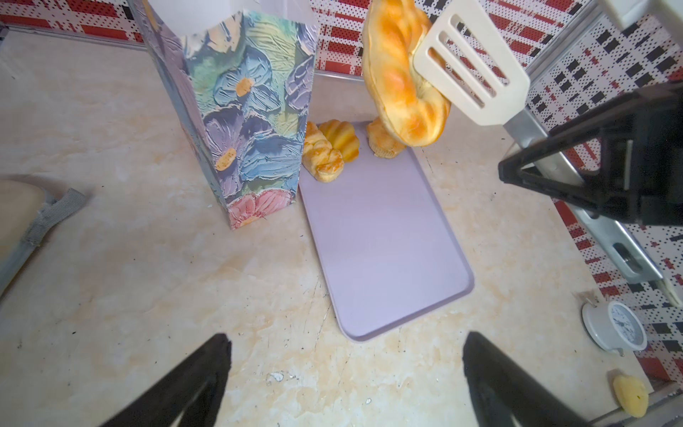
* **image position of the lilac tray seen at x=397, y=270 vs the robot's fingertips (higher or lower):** higher
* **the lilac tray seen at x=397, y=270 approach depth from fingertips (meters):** 0.262
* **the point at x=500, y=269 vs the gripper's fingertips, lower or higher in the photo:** higher
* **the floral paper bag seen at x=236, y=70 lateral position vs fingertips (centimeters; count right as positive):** -8.4
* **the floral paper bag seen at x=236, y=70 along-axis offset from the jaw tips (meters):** 0.153
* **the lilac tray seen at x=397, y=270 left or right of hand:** right
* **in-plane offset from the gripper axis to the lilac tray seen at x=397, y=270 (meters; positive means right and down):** 0.090, 0.182
